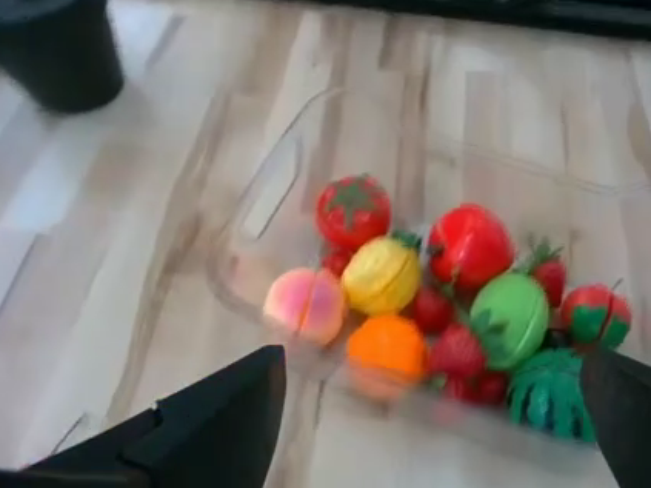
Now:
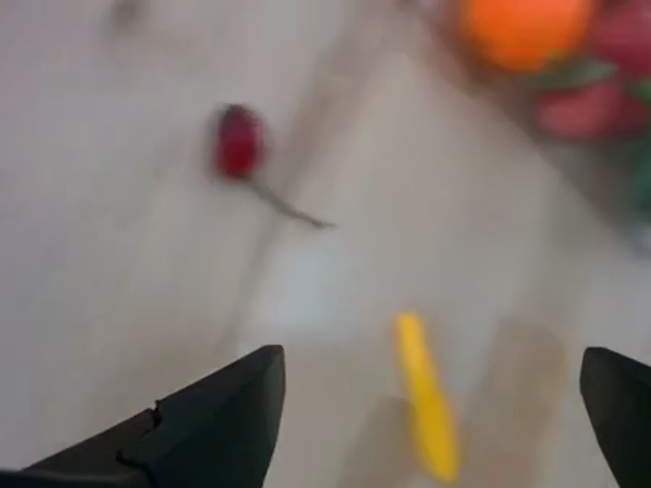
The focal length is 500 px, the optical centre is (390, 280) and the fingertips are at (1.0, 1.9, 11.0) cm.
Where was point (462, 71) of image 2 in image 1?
[370, 408]
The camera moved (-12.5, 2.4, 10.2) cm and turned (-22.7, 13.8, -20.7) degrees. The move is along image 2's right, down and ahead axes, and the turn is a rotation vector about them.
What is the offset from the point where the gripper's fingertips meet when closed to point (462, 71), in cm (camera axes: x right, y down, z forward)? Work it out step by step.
In image 1: (370, 408)
Lens distortion: small
Corrected for the turn = (370, 408) rotated by (22.7, -13.8, 20.7) degrees = (239, 173)
Disparity in x = 239 - 462 = -223 px
Pixels from centre = 239 - 390 = -151 px
Depth = (focal length × move right - pixels from centre × move ahead) / disparity = (500 × (-12.5) - (-151) × 10.2) / (-223) = (-6250 - (-1540.2)) / (-223) = -4709.8 / (-223) = 21.1 cm
Right of the camera = (x - centre x) × depth / focal length = (462 - 390) × 21.1 / 500 = 3.0 cm
Down from the camera = (y - centre y) × depth / focal length = (71 - 280) × 21.1 / 500 = -8.8 cm
From the fingertips = (right, down, depth) - fingertips = (3.0, -8.8, 21.1) - (1.0, 1.9, 11.0) = (2.0, -10.7, 10.1) cm
Between the fingers? no
